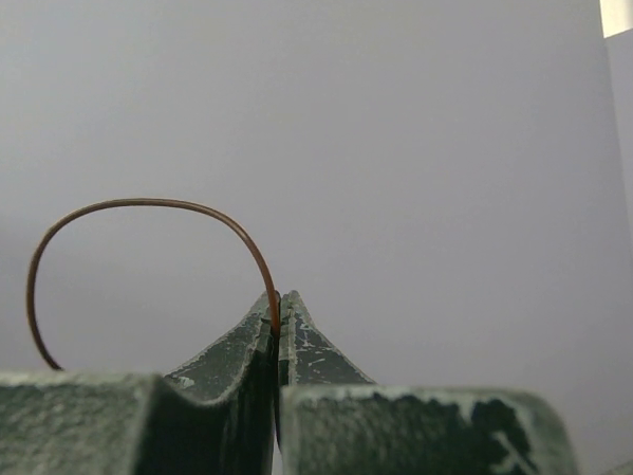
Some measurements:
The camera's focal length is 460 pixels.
(1) Of pixel (402, 297) and pixel (54, 414), is the latter farther from the camera? Write 1 for yes and 0 for no.
Solution: 0
(2) Please tell me the depth of pixel (501, 458) as seen from the camera.
Solution: 1.2 inches.
(3) Out of pixel (442, 123) and pixel (562, 401), which one is the farther away?
Solution: Pixel (562, 401).
